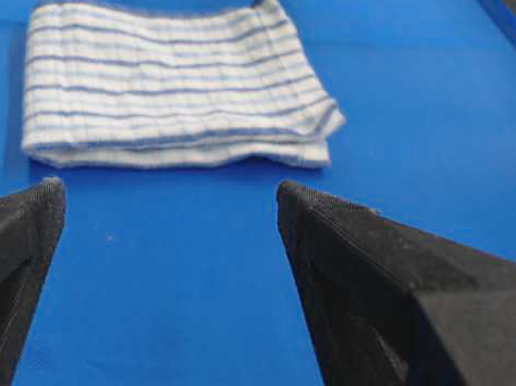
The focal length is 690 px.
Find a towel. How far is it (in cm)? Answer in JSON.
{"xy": [175, 79], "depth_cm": 43.2}
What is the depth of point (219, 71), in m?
0.445
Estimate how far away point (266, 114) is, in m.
0.417
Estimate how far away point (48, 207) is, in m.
0.152
